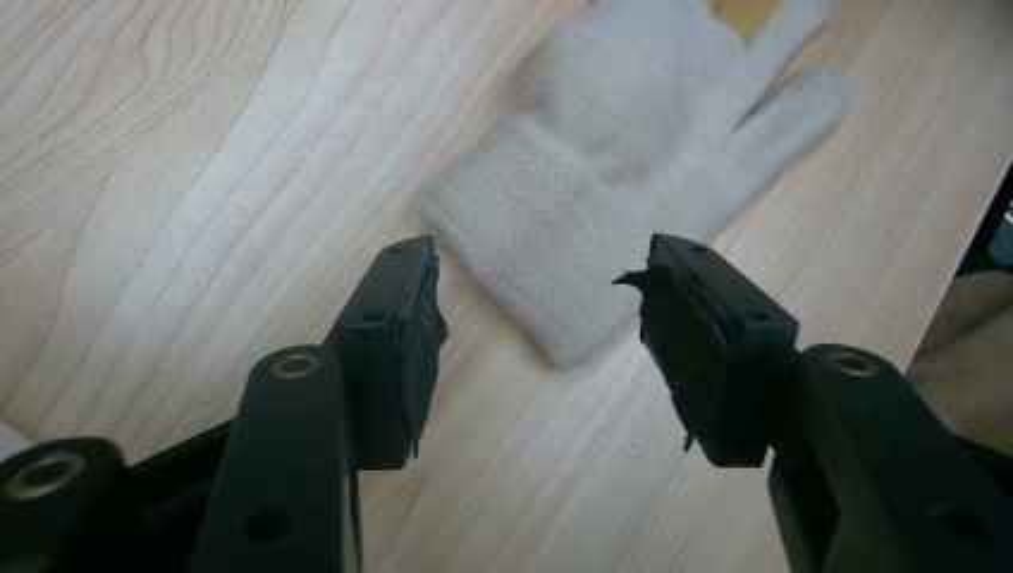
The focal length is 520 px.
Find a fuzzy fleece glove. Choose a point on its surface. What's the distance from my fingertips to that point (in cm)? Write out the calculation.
Where the fingertips would meet: pixel (552, 296), depth: about 11.2 cm
Fuzzy fleece glove: pixel (639, 151), depth: about 16.9 cm
Ahead = object depth - fingertip depth = 16.9 - 11.2 = 5.7 cm
Right of the fingertips: about 3.3 cm
Down from the fingertips: about -4.6 cm
Straight-line distance = sqrt(ahead^2 + right^2 + down^2) = sqrt(5.7^2 + 3.3^2 + (-4.6)^2) = 8.0 cm
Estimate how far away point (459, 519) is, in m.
0.160
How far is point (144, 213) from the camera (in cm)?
16.0
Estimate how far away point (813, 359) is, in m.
0.073
